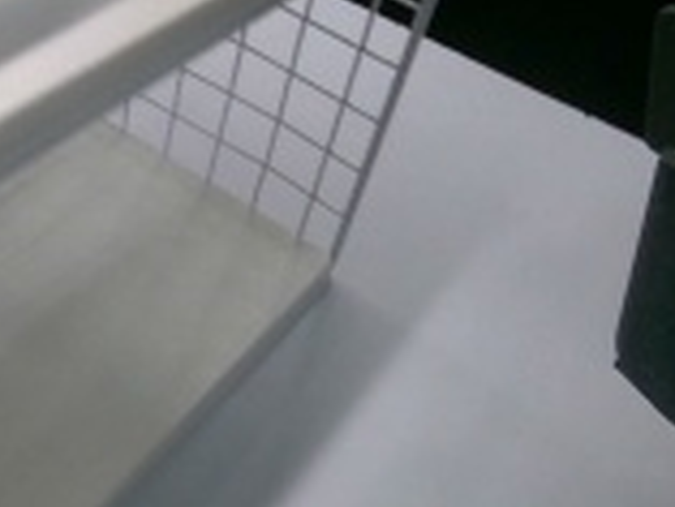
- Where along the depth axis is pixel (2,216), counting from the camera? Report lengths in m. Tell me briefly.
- Roughly 0.384 meters from the viewpoint.
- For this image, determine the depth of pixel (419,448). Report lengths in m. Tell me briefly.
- Around 0.380 meters.
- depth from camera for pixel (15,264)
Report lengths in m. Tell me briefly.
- Roughly 0.369 meters from the viewpoint.
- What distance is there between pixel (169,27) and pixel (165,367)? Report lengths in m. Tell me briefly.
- Roughly 0.195 meters.
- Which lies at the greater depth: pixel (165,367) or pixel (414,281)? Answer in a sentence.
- Pixel (414,281) sits farther back.
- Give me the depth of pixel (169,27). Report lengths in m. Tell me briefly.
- Maybe 0.184 meters.
